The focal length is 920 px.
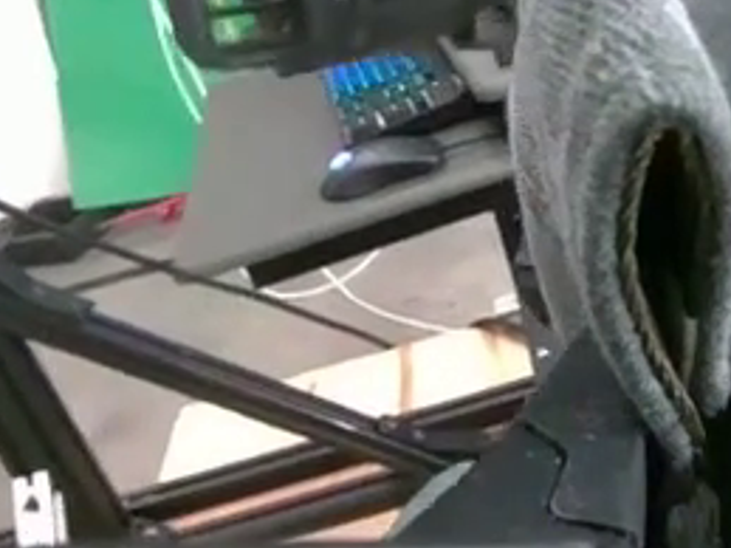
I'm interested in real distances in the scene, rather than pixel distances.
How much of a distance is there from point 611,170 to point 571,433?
2.3 cm

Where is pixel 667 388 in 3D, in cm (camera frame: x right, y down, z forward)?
(2.6, 1.0, 7.7)

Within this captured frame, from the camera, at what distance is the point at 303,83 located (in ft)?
4.348

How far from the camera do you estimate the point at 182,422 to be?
2.670 ft

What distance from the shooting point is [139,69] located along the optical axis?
359.8cm

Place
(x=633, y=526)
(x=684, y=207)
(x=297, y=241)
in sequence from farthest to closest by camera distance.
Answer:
(x=297, y=241)
(x=684, y=207)
(x=633, y=526)

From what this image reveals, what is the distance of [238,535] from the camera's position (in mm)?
664

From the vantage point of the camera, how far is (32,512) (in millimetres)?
629

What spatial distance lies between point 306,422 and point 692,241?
1.803 ft

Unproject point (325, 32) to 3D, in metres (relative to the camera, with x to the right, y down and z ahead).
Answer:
(-0.009, -0.057, 0.220)

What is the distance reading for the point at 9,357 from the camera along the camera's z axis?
1.938ft

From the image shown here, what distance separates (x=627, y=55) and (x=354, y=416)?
1.824 feet

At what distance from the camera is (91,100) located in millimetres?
3667

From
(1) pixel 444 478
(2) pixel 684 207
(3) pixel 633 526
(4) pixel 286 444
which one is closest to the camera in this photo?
(3) pixel 633 526

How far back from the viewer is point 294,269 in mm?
936

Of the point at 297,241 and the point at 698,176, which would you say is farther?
the point at 297,241

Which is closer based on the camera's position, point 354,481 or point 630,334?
point 630,334

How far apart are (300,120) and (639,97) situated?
3.729 ft

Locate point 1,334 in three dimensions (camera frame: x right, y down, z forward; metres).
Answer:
(-0.199, 0.032, 0.582)

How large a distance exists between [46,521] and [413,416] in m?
0.236

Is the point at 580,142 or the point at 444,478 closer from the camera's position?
the point at 580,142

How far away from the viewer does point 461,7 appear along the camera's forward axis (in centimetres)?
21.6
